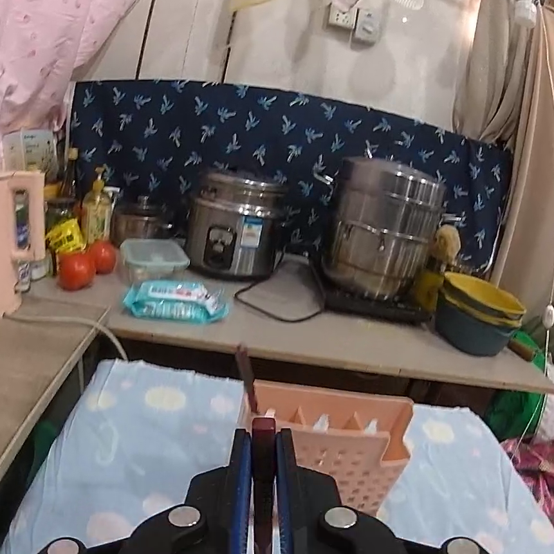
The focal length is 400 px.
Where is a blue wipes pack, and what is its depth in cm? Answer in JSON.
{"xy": [175, 299], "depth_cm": 72.7}
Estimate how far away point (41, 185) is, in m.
0.524
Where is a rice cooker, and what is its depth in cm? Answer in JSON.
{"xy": [240, 228], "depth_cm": 89.9}
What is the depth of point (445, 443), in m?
0.579
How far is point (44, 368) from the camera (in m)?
0.481
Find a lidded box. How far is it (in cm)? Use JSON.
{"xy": [154, 257], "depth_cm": 84.0}
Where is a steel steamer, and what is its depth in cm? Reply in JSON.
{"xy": [388, 235], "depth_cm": 82.0}
